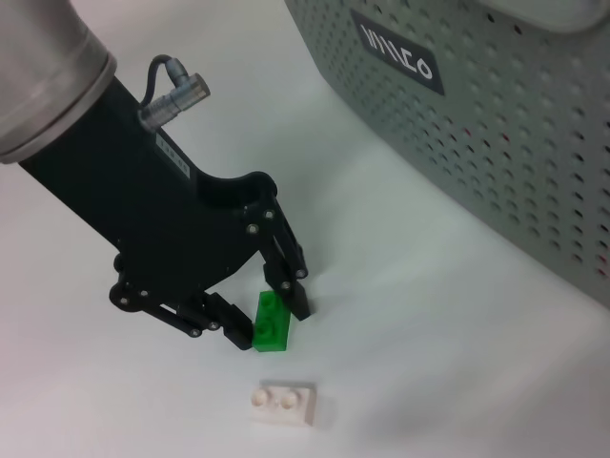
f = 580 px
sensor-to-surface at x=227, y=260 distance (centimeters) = 24.0
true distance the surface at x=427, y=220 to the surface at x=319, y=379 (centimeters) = 9.9
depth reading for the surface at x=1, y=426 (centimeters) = 34.3
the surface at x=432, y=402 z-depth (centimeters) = 25.5
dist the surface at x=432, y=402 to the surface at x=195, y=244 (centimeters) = 12.4
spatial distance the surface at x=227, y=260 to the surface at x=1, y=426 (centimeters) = 20.8
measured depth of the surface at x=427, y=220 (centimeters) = 30.6
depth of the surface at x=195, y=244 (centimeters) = 22.9
